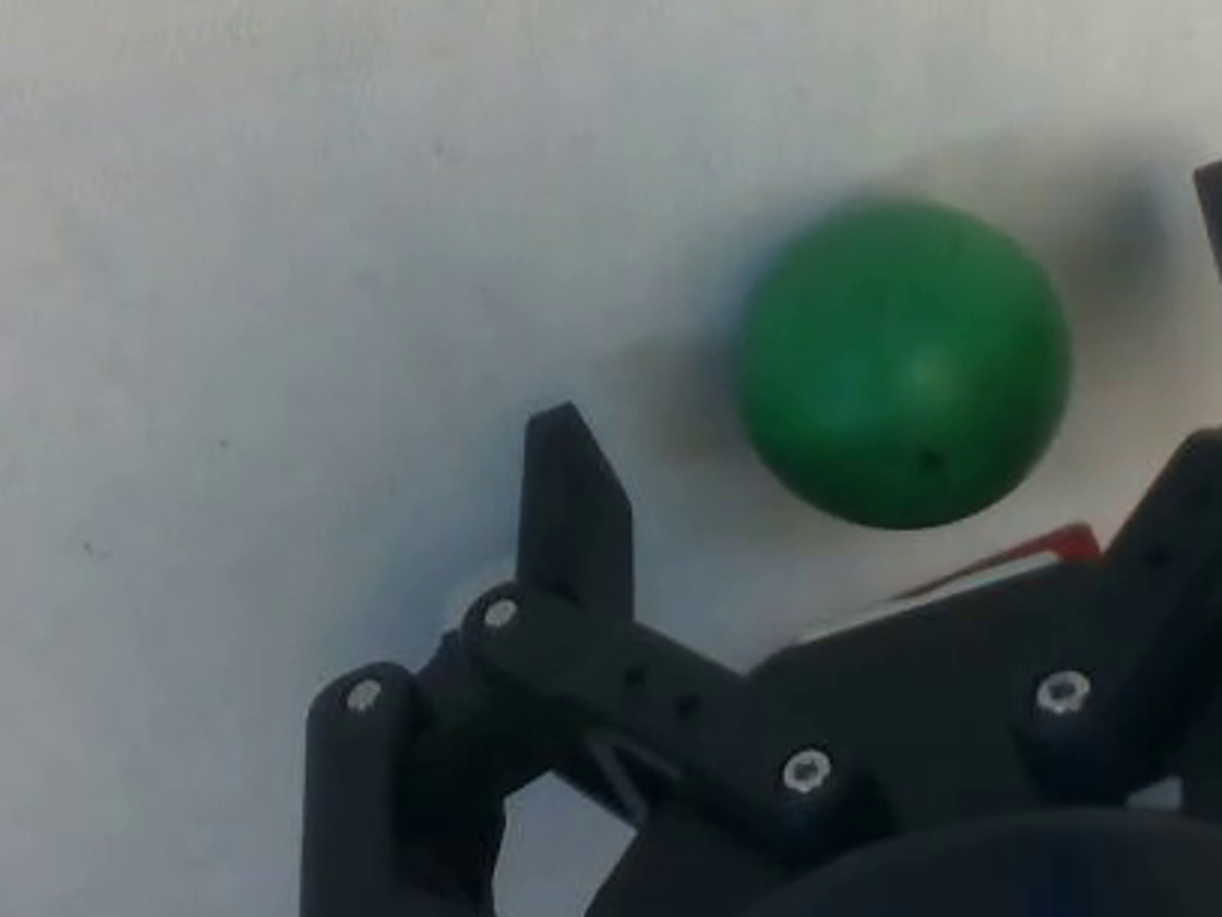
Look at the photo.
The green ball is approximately 4.2 centimetres in width.
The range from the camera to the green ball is 22.2 centimetres.
